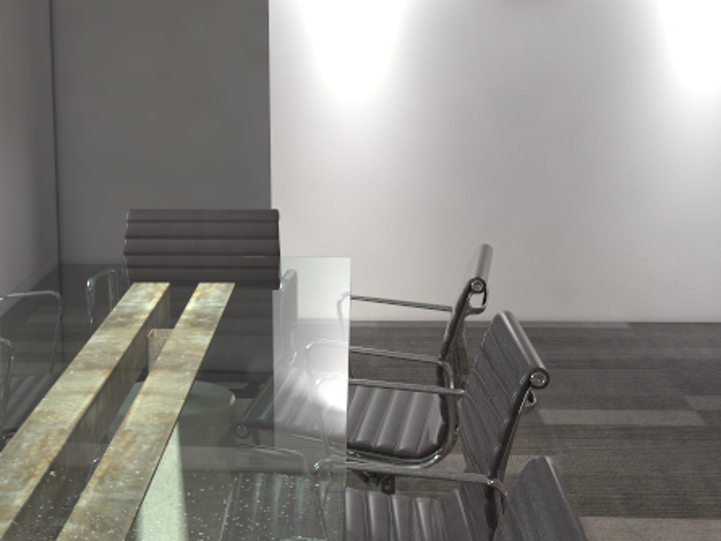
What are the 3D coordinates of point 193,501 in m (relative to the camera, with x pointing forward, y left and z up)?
(2.22, 0.26, -0.36)

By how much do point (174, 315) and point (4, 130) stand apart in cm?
353

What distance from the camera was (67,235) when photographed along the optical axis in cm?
798

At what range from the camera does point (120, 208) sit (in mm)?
7943

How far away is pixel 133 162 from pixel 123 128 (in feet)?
0.65

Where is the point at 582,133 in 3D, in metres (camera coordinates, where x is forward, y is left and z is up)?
(6.51, -0.97, 0.61)

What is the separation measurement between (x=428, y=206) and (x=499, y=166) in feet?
1.19

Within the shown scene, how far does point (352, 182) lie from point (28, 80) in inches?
74.2

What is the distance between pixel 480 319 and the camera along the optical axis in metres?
6.67

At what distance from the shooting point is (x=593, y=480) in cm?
452

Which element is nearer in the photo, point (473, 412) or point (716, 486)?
point (473, 412)

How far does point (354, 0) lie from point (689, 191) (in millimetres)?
1705

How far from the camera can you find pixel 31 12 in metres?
7.29

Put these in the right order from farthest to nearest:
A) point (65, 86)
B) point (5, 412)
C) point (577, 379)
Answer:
point (65, 86) → point (577, 379) → point (5, 412)

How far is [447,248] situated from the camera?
6605 millimetres

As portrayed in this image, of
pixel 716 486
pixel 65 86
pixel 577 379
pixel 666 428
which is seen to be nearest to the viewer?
pixel 716 486

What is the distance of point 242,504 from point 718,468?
2768 mm

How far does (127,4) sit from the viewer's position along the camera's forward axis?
7.73 m

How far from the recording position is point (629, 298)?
665 cm

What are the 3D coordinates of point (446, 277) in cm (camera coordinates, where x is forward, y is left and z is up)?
(663, -38, -3)

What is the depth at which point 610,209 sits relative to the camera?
6575mm

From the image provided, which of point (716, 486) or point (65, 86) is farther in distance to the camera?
point (65, 86)

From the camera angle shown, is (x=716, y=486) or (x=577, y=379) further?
(x=577, y=379)
